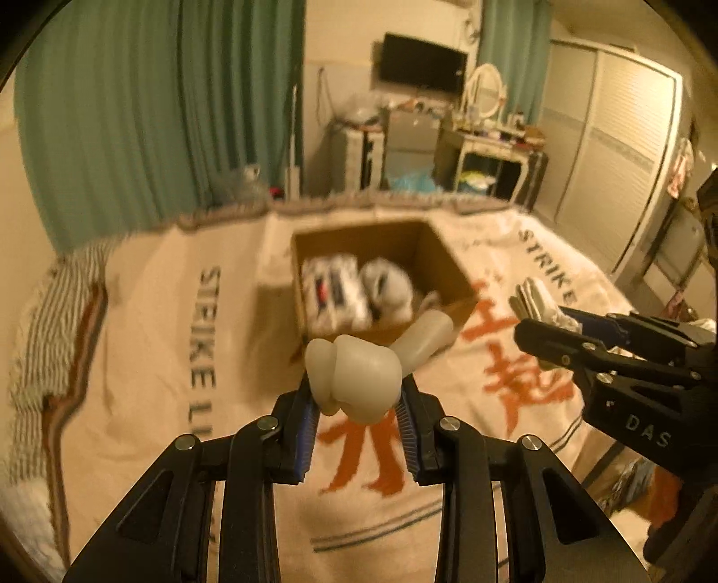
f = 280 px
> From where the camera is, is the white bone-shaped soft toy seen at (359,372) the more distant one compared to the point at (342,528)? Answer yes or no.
No.
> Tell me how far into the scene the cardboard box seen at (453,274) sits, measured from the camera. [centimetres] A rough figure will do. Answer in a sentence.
Along the camera's viewing axis, the cardboard box seen at (453,274) is 37 centimetres out.
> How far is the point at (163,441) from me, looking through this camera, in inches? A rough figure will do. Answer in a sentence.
The point at (163,441) has a depth from the camera of 10 inches.
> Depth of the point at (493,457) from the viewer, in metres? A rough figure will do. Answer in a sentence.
From the viewpoint of this photo, the point at (493,457) is 0.06 metres away.
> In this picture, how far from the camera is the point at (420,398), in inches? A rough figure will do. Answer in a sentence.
From where the picture was taken, the point at (420,398) is about 4 inches away.
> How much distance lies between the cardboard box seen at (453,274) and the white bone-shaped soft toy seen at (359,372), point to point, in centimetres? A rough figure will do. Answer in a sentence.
The white bone-shaped soft toy seen at (359,372) lies at a distance from the cardboard box seen at (453,274) of about 31 centimetres.
